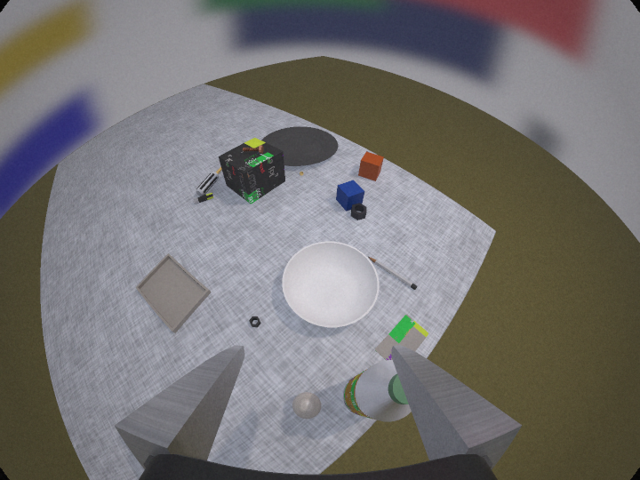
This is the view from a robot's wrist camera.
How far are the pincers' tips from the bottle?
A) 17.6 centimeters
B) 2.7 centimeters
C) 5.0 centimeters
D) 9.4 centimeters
D
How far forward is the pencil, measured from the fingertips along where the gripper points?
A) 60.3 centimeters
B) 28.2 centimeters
B
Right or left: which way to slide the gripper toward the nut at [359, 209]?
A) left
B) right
B
